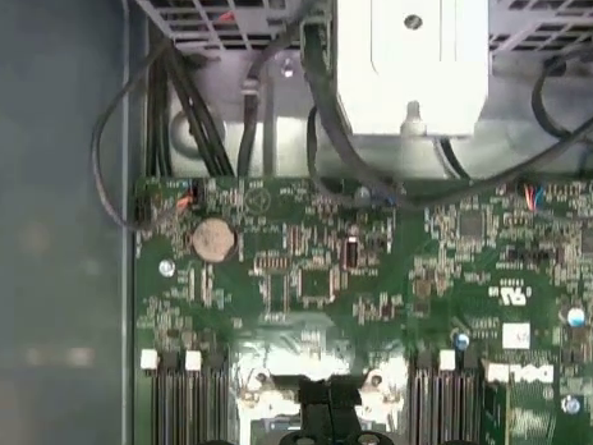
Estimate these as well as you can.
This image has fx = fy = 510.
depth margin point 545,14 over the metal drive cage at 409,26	1.5 inches
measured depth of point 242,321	9.8 inches
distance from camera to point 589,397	9.6 inches
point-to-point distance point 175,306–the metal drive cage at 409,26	6.6 inches
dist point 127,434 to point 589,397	8.9 inches
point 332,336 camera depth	9.7 inches
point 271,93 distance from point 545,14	5.1 inches
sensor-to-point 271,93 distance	10.2 inches
